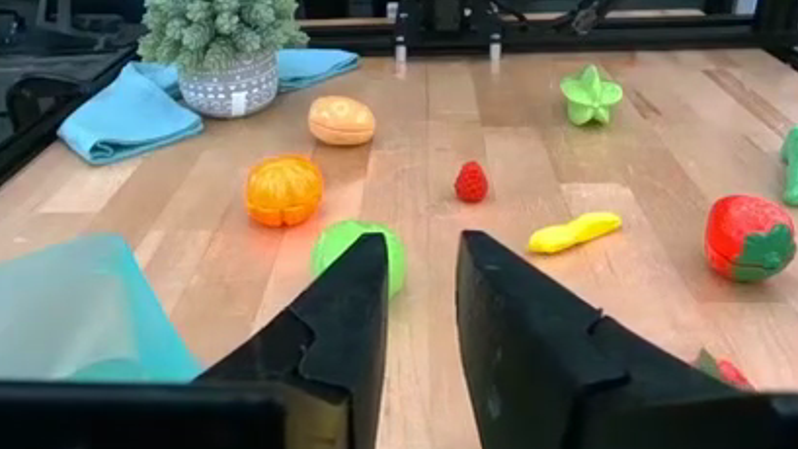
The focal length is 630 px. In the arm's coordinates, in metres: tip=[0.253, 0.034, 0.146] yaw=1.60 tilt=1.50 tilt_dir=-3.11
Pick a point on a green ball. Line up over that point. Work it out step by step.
Green ball: pixel (332, 233)
Where the gripper would land: below the image
Error right in the image ≈ -0.032 m
Error up in the image ≈ 0.199 m
Image right, in the arm's axes = (cos(yaw), sin(yaw)) = (cos(1.60), sin(1.60)) = (-0.029, 1.000)
Image up, in the arm's axes = (-sin(yaw), cos(yaw)) = (-1.000, -0.029)
Move = error right × image right + error up × image up = -0.032 × (-0.029, 1.000) + 0.199 × (-1.000, -0.029) = (-0.198, -0.038) m
Target = tip + move = (0.253, 0.034) + (-0.198, -0.038) = (0.055, -0.004) m
Distance to move = √((-0.198)² + (-0.038)²) = 0.202 m
Lined up before moving (within 0.02 m)? 0.202 ≥ 0.02, so no
